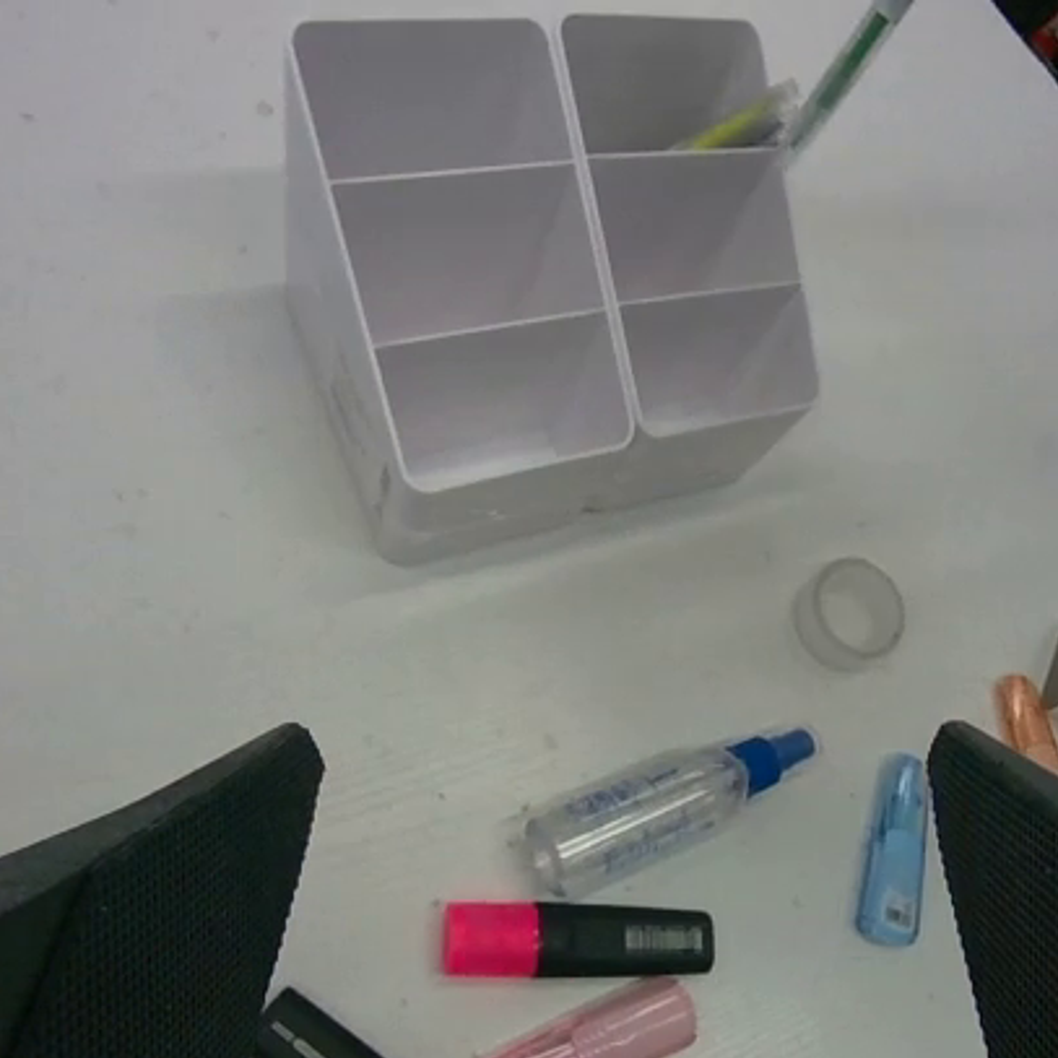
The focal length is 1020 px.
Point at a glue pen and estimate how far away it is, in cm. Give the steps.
Position in the image: (666, 804)
Endpoints: (531, 864), (813, 736)
Size in the image = √((813 - 531)² + (864 - 736)²) = 310 px
True size ≈ 13.1 cm
Depth = focal length × true size / size in the image = 1020 × 13.1 / 310 = 43.1 cm
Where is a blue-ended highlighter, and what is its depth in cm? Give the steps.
Position in the image: (892, 895)
Endpoints: (885, 945), (904, 754)
Size in the image = √((904 - 885)² + (945 - 754)²) = 192 px
True size ≈ 8.6 cm
Depth = focal length × true size / size in the image = 1020 × 8.6 / 192 = 45.7 cm
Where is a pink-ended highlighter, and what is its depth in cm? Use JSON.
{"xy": [638, 1025], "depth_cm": 37.4}
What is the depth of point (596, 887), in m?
0.395
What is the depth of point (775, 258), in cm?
43.6
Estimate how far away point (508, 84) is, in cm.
37.7
